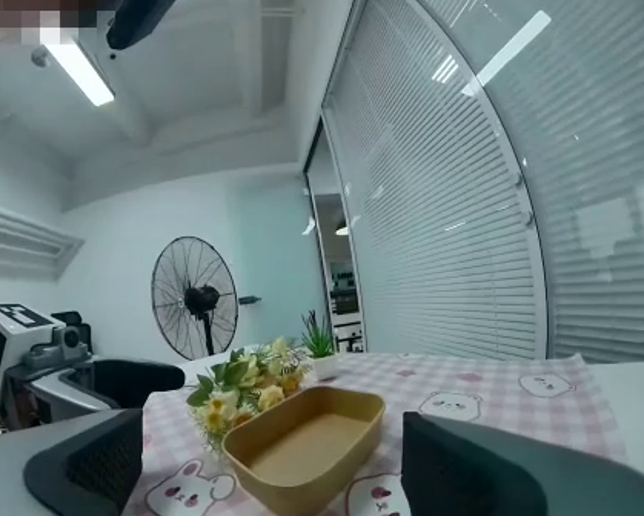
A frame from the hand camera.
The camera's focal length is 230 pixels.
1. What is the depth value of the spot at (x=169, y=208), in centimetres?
That's 221.7 centimetres.
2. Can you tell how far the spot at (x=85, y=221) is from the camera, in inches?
75.8 inches, roughly.
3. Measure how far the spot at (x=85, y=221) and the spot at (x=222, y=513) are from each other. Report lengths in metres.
Approximately 3.354 metres.
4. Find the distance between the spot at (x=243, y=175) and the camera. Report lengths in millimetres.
Roughly 2502 millimetres.
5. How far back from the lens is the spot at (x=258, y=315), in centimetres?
Roughly 224.3 centimetres.
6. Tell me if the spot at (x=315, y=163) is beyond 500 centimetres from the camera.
Nope
